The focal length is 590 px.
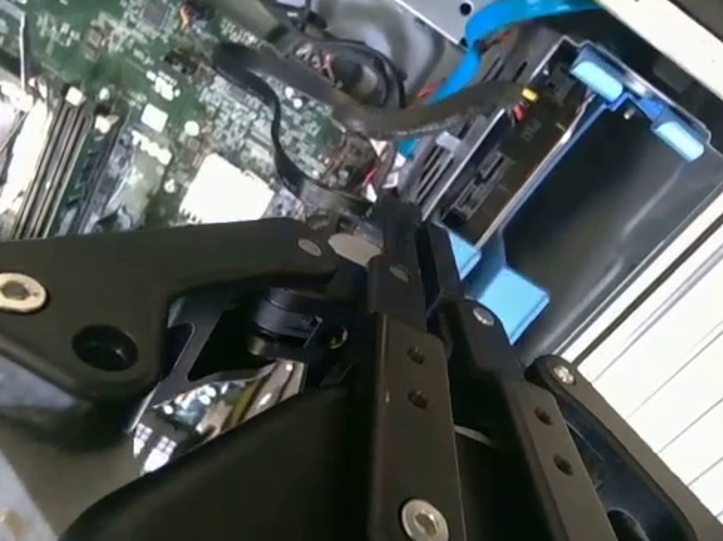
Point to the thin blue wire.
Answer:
[508, 20]

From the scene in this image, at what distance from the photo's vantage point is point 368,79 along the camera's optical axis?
1.065ft

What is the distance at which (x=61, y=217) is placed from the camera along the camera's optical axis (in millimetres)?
364

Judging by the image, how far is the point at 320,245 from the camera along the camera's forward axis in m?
0.12

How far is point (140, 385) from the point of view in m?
0.07

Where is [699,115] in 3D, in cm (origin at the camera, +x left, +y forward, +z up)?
(-10.5, 17.7, 4.8)

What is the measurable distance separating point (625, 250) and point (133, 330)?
0.19 meters

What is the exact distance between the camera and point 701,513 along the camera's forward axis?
91 millimetres

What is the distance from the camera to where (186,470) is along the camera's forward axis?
0.223ft

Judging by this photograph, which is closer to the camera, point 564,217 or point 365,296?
point 365,296

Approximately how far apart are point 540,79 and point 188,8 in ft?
0.67

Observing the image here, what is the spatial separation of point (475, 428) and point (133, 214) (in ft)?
1.07

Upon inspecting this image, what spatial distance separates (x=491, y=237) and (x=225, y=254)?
14.7cm

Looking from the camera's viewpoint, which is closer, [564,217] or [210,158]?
[564,217]

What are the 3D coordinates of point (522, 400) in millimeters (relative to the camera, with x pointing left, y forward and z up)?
(-26, 95, -21)

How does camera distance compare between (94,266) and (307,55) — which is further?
(307,55)

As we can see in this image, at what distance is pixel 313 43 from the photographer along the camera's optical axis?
0.31 m

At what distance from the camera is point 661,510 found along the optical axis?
92mm
